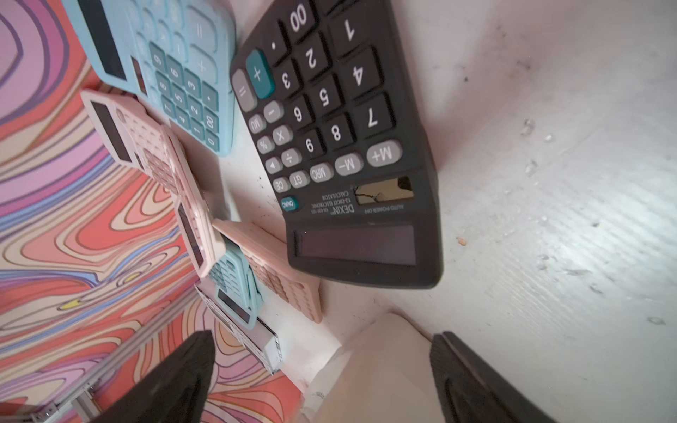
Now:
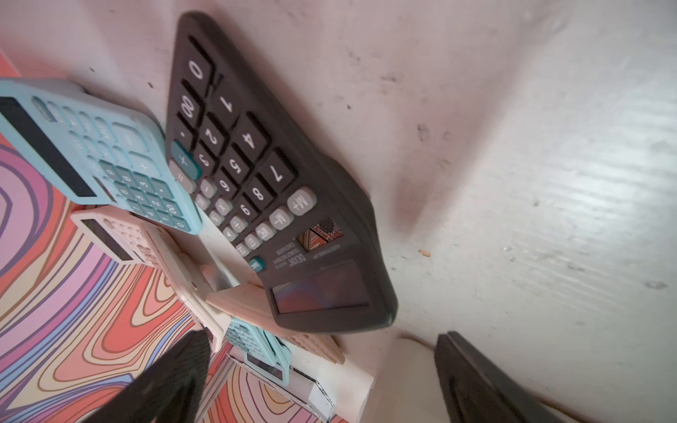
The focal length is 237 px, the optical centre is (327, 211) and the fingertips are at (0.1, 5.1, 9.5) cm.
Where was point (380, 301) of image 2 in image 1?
[427, 268]
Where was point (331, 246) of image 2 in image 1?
[393, 205]
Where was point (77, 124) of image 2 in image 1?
out of view
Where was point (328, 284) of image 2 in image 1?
[369, 240]
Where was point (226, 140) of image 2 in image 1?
[327, 67]
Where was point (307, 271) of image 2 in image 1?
[350, 222]
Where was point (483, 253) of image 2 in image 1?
[518, 256]
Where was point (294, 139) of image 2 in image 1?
[407, 90]
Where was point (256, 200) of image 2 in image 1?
[329, 138]
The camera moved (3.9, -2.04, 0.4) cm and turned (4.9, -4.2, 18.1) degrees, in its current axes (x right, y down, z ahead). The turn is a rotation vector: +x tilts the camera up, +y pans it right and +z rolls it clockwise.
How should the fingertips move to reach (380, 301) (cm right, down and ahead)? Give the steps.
In image 1: (427, 268)
Lens distortion: small
Corrected for the turn = (427, 268) rotated by (-4.9, 4.2, -18.1) degrees = (467, 253)
Parallax in x = 467 - 380 = 87 px
Pixels from centre = 467 - 327 = 140 px
Depth = (focal length * move right - pixels from centre * move ahead) / parallax = (237 * 3.9 - 140 * 0.4) / 87 = (924.3 - 56) / 87 = 868.3 / 87 = 10.0 cm
Right of the camera ≈ 2.2 cm
Down from the camera ≈ 3.6 cm
Offset = (right, down, depth) - fingertips = (2.2, 3.6, 10.0) - (0.1, 5.1, 9.5) = (2.1, -1.5, 0.5) cm
Between the fingers? maybe
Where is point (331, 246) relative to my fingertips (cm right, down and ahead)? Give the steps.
In image 1: (393, 205)
Lens distortion: small
Corrected for the turn = (393, 205) rotated by (-4.9, 4.2, -18.1) degrees = (410, 202)
Parallax in x = 410 - 331 = 79 px
Pixels from centre = 410 - 327 = 83 px
Depth = (focal length * move right - pixels from centre * move ahead) / parallax = (237 * 3.9 - 83 * 0.4) / 79 = (924.3 - 33.2) / 79 = 891.1 / 79 = 11.3 cm
Right of the camera = (x - centre x) * depth / focal length = (331 - 327) * 11.3 / 237 = 0.2 cm
Down from the camera = (y - centre y) * depth / focal length = (246 - 211) * 11.3 / 237 = 1.7 cm
Offset = (right, down, depth) - fingertips = (0.2, 1.7, 11.3) - (0.1, 5.1, 9.5) = (0.1, -3.4, 1.8) cm
Between the fingers? no
